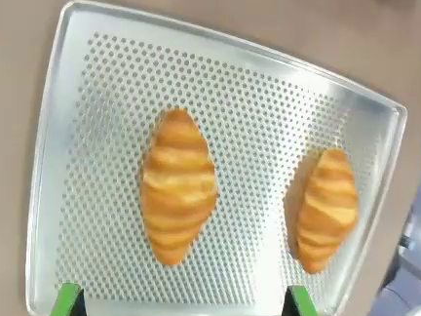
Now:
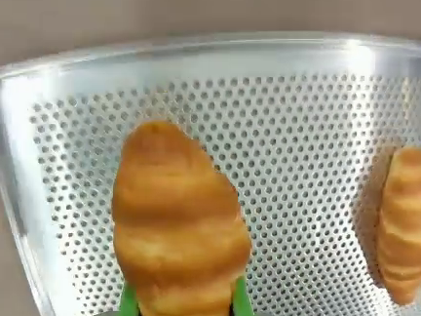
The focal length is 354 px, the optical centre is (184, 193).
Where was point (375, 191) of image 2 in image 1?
[302, 178]
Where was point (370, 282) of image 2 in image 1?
[287, 250]
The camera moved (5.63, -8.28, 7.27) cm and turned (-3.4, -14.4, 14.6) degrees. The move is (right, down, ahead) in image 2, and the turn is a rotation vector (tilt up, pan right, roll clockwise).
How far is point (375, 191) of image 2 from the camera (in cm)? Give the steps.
In image 1: (302, 178)
Lens distortion: too large to triangulate
Depth ≈ 25.7 cm
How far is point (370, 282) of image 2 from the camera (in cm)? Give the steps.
In image 1: (287, 250)
Lens distortion: too large to triangulate
Depth ≈ 28.9 cm
